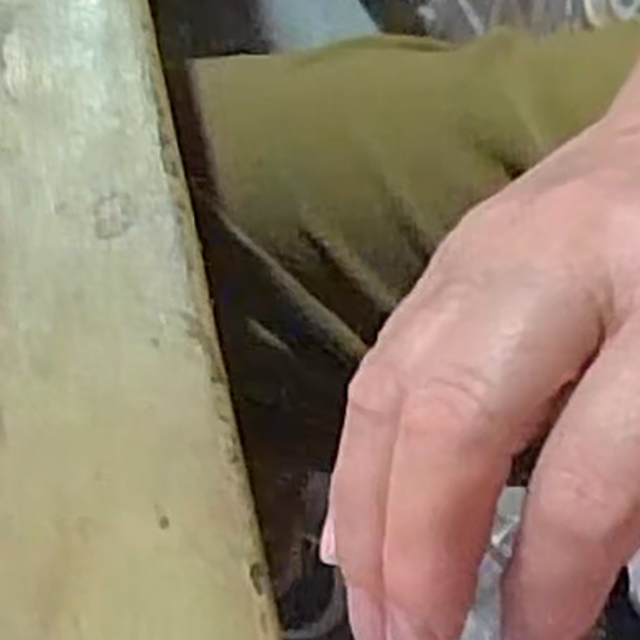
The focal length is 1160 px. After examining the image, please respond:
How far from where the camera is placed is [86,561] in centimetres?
25.1

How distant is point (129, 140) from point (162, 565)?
0.108 m

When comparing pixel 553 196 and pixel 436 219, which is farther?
pixel 436 219

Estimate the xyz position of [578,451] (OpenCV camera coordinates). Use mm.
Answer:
(44, 23, 201)

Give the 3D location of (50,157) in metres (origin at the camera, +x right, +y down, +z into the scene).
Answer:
(-0.068, -0.041, 0.290)

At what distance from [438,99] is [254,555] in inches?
8.88

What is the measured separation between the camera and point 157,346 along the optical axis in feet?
0.887

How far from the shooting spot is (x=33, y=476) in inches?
10.18

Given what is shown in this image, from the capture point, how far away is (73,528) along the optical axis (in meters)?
0.254

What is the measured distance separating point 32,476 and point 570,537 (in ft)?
0.404

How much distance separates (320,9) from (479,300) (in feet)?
3.324

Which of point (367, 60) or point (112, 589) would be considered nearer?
point (112, 589)

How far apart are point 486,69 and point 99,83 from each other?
0.188 m

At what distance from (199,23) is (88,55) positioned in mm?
913

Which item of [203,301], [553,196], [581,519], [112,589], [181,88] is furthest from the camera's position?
[181,88]

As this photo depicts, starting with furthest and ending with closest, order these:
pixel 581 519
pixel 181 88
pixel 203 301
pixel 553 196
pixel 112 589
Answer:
pixel 181 88
pixel 203 301
pixel 112 589
pixel 553 196
pixel 581 519

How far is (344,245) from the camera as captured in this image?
0.421 m

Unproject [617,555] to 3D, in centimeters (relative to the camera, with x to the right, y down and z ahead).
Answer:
(5.1, 4.0, 20.0)

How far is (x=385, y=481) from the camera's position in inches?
8.36

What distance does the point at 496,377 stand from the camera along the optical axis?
0.199 meters

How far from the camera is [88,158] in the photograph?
0.290m

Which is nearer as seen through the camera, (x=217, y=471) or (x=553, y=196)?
(x=553, y=196)

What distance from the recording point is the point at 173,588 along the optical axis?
0.250 meters
